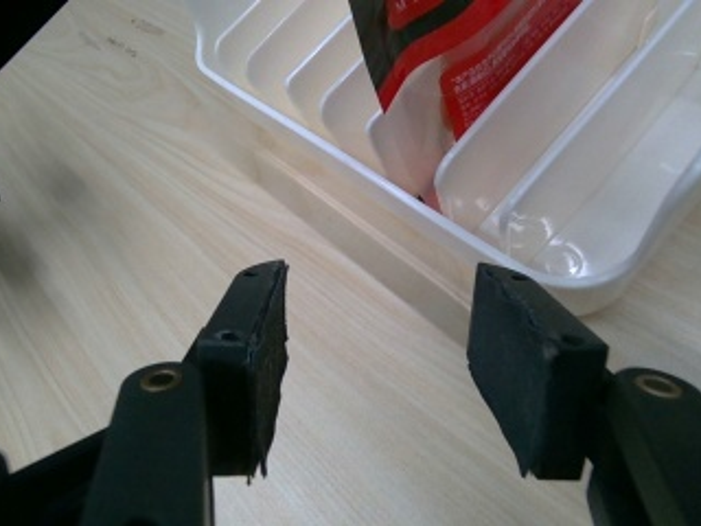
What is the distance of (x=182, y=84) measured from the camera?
32.0cm

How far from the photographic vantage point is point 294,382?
0.20m

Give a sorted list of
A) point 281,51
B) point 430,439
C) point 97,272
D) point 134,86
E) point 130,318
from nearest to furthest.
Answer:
point 430,439
point 281,51
point 130,318
point 97,272
point 134,86

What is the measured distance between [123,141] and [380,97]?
0.25 meters

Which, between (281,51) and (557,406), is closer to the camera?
(557,406)

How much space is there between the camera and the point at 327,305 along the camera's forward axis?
21.2 centimetres

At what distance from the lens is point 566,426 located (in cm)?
7.4

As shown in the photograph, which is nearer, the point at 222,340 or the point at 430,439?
the point at 222,340

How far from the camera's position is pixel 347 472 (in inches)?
7.08

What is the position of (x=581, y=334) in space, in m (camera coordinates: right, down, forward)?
(0.035, 0.011, 0.074)

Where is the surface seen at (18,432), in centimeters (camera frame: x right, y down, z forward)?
(-17.4, 8.9, 24.2)

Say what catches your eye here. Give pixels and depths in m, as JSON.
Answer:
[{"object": "packet", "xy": [461, 55], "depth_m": 0.140}, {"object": "tray", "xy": [570, 288], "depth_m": 0.149}]

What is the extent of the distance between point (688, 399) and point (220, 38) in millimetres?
218

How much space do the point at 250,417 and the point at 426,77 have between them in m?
0.11

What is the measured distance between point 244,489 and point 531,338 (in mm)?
156

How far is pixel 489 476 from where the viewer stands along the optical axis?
0.538ft

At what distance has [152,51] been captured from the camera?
0.35m

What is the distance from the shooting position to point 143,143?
307 millimetres
